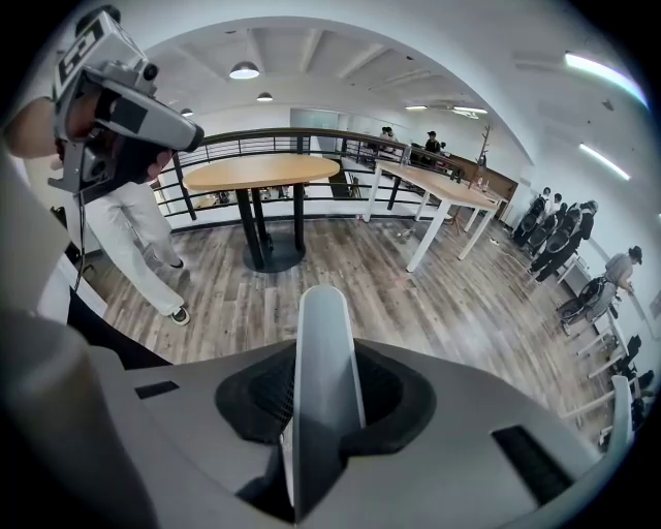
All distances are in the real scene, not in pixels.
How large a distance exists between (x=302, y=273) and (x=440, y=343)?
1138 mm

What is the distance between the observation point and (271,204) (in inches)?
75.05

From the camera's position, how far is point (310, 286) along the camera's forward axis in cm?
113.5

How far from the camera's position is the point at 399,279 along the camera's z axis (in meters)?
1.269

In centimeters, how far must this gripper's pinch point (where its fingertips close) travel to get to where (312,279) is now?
108.8

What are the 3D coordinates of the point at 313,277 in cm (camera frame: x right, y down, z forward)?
(-12.0, 11.4, 120.0)

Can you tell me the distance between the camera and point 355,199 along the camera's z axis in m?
2.034

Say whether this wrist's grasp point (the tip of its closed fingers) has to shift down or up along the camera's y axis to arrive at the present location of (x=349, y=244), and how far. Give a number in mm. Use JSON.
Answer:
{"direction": "up", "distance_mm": 237}

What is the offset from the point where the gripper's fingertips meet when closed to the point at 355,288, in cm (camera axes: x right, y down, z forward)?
(21.0, 14.4, 105.4)

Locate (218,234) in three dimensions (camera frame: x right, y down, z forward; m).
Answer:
(-1.224, -0.318, 1.511)

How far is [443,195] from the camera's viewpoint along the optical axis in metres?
0.867

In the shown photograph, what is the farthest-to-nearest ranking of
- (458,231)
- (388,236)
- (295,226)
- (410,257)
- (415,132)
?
(415,132)
(458,231)
(388,236)
(410,257)
(295,226)

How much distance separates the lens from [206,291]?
0.990m

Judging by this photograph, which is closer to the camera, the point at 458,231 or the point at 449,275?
the point at 449,275

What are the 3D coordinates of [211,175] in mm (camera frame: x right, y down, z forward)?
(-616, -459, 641)

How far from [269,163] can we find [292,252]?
2.474ft

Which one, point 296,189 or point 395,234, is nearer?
point 296,189

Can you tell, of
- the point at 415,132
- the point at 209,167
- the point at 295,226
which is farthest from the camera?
the point at 415,132

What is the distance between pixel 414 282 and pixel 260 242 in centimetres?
146.9

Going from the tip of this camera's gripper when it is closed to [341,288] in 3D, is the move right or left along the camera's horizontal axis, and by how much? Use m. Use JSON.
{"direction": "right", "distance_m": 0.099}

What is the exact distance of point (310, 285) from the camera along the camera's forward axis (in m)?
1.143

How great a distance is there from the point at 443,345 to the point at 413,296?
435 mm

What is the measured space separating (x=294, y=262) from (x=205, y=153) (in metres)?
6.714

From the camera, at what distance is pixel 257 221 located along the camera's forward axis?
1304 mm

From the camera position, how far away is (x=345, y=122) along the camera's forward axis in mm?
5158

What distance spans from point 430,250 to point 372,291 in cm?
105.3

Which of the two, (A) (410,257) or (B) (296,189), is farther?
(A) (410,257)
